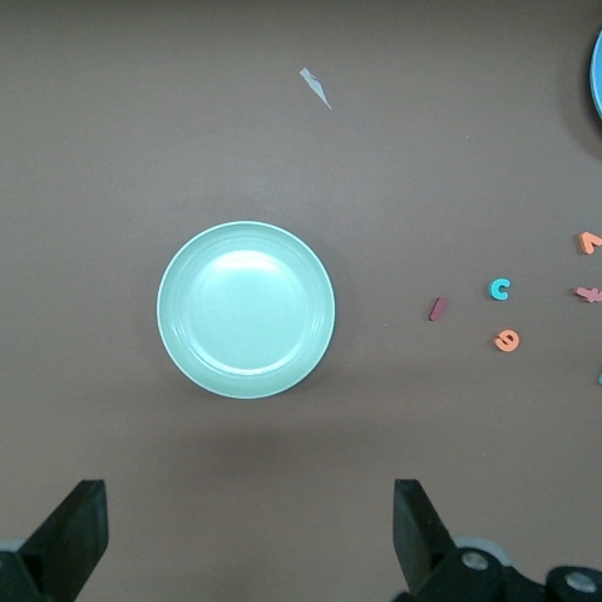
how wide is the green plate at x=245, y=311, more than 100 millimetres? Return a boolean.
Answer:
true
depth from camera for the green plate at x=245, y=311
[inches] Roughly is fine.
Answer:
22 inches
